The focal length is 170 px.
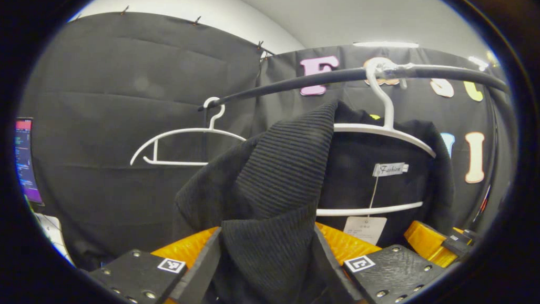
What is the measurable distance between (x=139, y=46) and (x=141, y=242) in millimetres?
1331

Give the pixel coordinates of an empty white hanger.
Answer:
(186, 130)

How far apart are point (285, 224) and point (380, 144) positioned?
0.471ft

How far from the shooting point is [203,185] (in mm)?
140

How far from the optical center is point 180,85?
2.631 ft

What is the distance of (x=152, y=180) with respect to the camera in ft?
2.416

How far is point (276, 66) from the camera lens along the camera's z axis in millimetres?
1167

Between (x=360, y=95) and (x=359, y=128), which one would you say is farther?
(x=360, y=95)

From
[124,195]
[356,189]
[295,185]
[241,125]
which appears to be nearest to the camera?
[295,185]

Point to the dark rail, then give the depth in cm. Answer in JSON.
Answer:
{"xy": [296, 83], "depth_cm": 23.3}

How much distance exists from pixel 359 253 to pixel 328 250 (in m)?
0.022

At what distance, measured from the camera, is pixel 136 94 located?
62.8cm

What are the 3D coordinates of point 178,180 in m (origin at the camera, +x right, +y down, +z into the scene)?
(-0.516, 0.189, 0.845)

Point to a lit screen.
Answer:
(26, 159)

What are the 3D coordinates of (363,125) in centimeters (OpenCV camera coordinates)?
(9.3, -2.8, 14.7)

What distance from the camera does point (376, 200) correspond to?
164 mm

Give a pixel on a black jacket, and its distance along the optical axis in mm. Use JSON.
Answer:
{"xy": [275, 172], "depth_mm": 114}

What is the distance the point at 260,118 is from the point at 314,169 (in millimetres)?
1116

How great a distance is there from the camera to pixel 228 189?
0.136m

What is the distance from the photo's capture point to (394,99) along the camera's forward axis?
0.700 meters

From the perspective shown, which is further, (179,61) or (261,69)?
(261,69)
